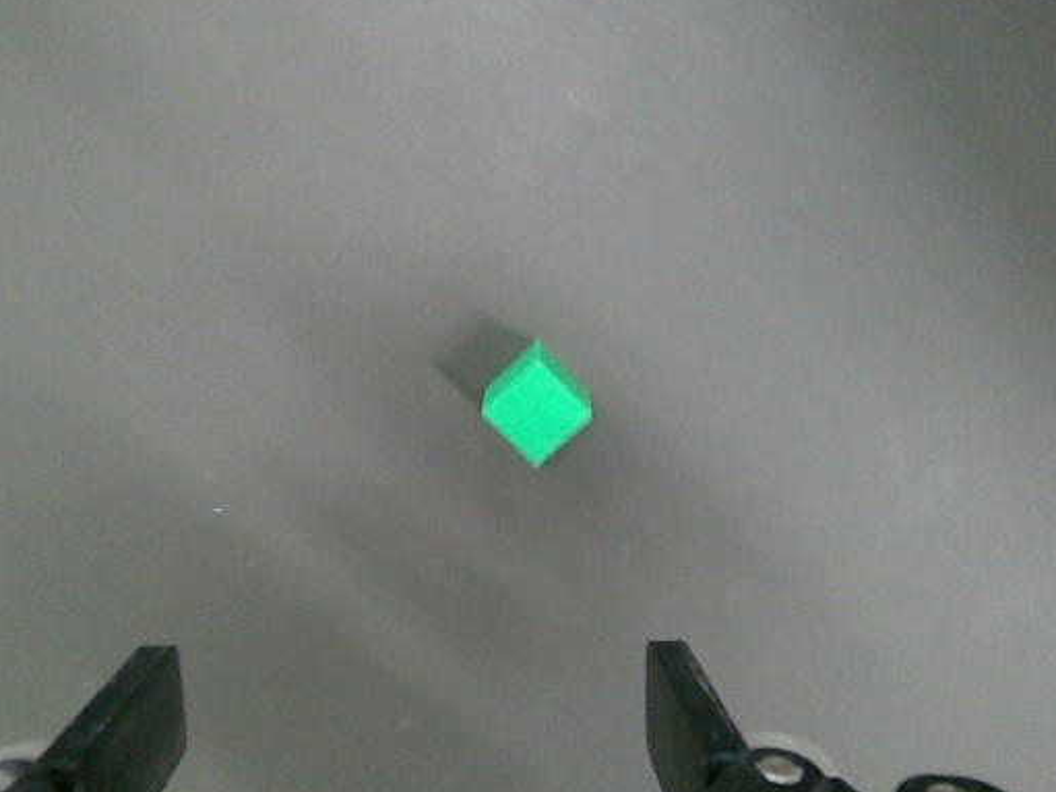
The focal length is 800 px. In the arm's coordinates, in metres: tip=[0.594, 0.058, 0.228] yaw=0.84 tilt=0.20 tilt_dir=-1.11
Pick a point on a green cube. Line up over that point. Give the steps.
Green cube: pixel (536, 404)
Going straight down, the gripper lands at: (481, 392)
Offset right in the picture ≈ 0.026 m
Offset up in the picture ≈ 0.006 m
Picture right, in the arm's axes = (cos(yaw), sin(yaw)) = (cos(0.84), sin(0.84)) = (0.667, 0.745)
Picture up, in the arm's axes = (-sin(yaw), cos(yaw)) = (-0.745, 0.667)
Move = offset right × picture right + offset up × picture up = 0.026 × (0.667, 0.745) + 0.006 × (-0.745, 0.667) = (0.013, 0.023) m
Target = tip + move = (0.594, 0.058) + (0.013, 0.023) = (0.607, 0.081) m
Distance to move = √(0.013² + 0.023²) = 0.026 m
Lined up before the move (within 0.02 m)? 0.026 ≥ 0.02, so no
